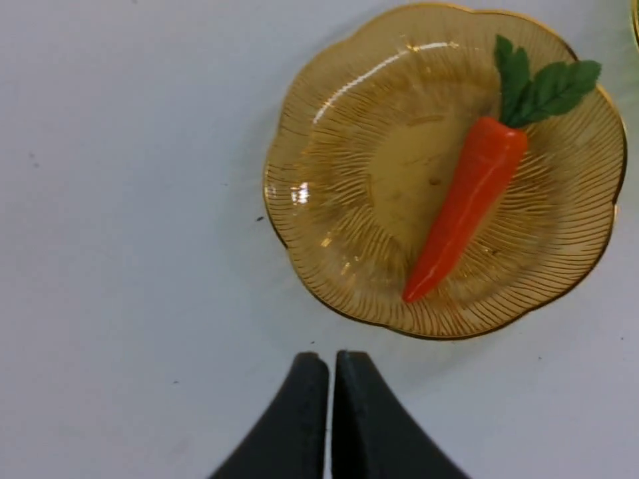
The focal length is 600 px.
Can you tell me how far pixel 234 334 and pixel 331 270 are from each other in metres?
0.098

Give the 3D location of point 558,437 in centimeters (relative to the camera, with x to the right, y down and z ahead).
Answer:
(16.1, 13.4, 40.6)

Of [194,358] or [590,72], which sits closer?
[590,72]

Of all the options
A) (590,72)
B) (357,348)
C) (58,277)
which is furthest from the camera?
(58,277)

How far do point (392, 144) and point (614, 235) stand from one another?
0.567 feet

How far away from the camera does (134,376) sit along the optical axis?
49.0 centimetres

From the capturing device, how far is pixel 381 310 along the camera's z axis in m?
0.427

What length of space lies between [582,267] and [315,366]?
12.84 inches

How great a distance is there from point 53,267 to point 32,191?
7.9 cm

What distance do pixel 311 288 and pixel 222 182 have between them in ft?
0.462

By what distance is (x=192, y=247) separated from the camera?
0.503m

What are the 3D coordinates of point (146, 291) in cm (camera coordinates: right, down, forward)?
(-14.6, 4.3, 50.5)

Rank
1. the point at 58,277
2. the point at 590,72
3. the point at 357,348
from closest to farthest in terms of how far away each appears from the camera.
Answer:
the point at 590,72, the point at 357,348, the point at 58,277

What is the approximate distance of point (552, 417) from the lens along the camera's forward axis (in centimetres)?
41.0

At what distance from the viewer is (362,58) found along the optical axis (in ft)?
1.508

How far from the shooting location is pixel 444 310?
0.422m

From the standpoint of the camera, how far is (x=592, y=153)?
0.413 meters

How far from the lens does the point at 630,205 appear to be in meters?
0.429

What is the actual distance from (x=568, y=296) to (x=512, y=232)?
5.8cm

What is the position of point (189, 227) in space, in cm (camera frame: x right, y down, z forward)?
(-11.0, -1.0, 50.8)

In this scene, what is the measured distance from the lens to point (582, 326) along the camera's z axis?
419 mm

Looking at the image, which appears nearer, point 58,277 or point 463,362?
point 463,362
